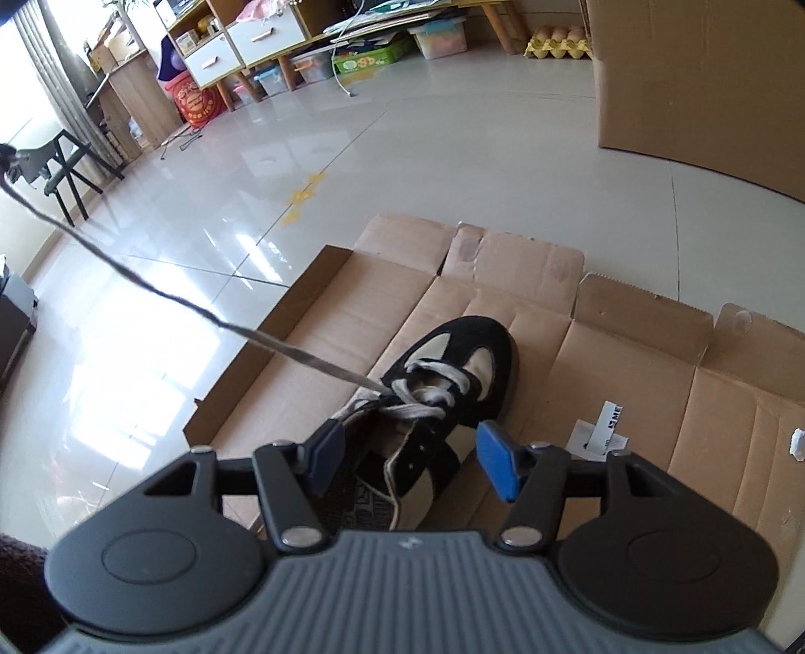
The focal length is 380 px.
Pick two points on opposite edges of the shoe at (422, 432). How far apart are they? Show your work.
Actual span ≈ 8.4 cm
Endpoints: (365, 390), (462, 461)
Span in pixels = √((462 − 365)² + (461 − 390)²) = 120 px
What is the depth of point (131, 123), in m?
1.736
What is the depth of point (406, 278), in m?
0.416
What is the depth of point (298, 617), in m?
0.035
